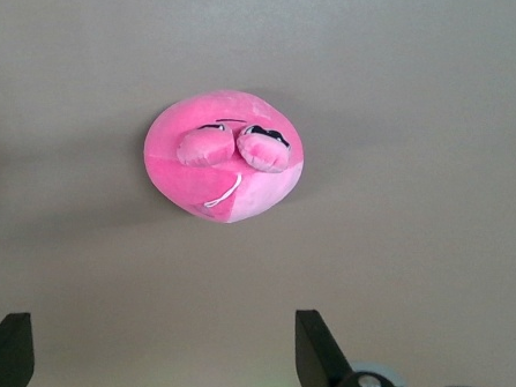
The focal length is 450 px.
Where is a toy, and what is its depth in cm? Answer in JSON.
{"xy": [222, 151], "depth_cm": 41.7}
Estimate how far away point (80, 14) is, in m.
0.570
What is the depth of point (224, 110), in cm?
48.9
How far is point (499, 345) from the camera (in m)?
0.663
